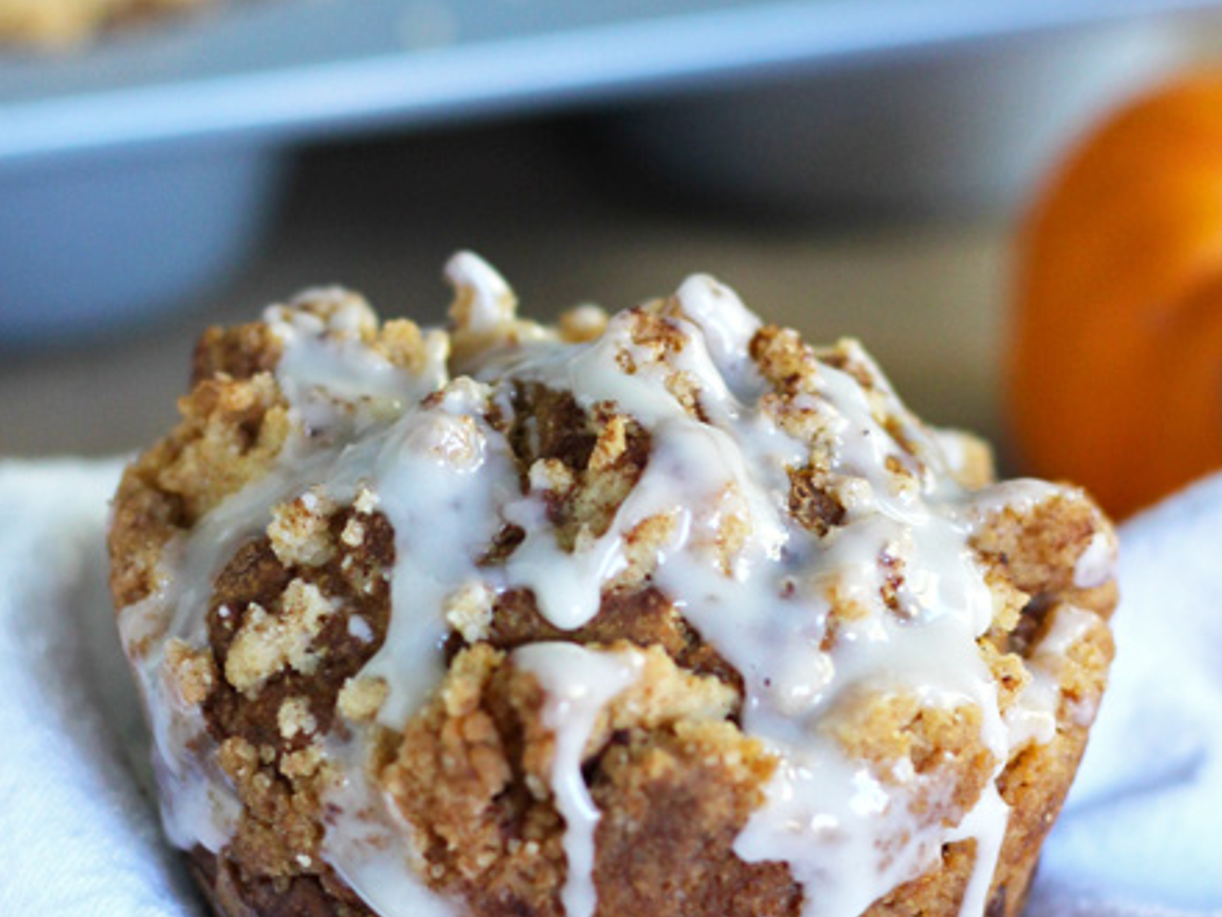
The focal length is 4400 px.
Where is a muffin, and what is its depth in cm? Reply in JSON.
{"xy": [604, 698], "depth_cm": 35.3}
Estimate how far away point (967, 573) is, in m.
0.37
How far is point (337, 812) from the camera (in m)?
0.36
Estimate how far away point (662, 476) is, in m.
0.36
